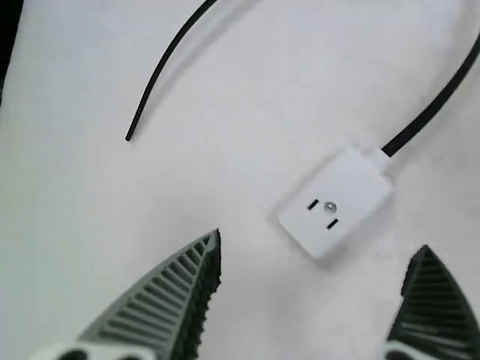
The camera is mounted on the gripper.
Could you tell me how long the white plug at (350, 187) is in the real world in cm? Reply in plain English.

Maybe 5.4 centimetres.

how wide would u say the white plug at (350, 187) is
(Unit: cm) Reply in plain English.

About 2.8 centimetres across.

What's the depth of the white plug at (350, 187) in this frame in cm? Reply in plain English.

14.4 centimetres from the camera.

